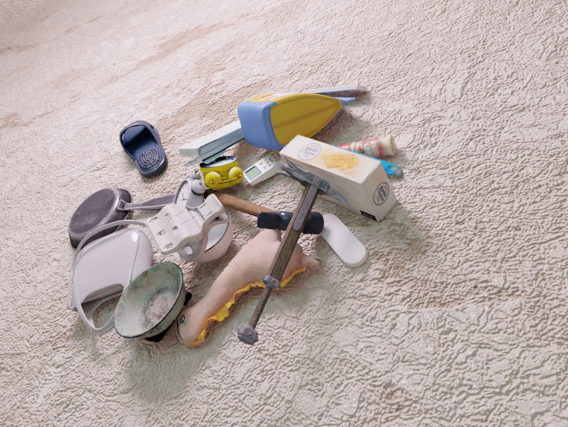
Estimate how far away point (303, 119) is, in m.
1.146
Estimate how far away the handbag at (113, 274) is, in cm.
113.3
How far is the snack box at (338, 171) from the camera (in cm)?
102.8
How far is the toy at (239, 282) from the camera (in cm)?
97.7
